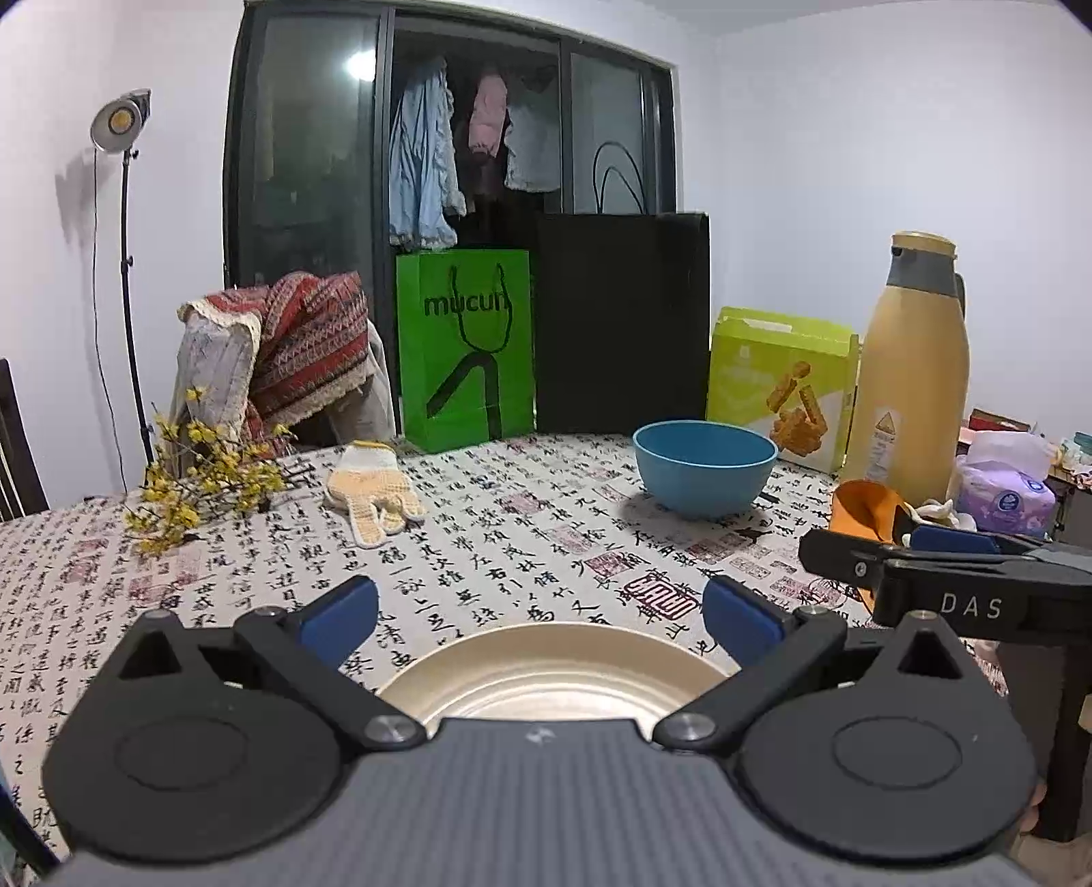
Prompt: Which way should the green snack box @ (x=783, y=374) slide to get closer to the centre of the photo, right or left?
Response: left

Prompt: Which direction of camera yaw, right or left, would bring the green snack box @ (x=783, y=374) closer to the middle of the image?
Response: right

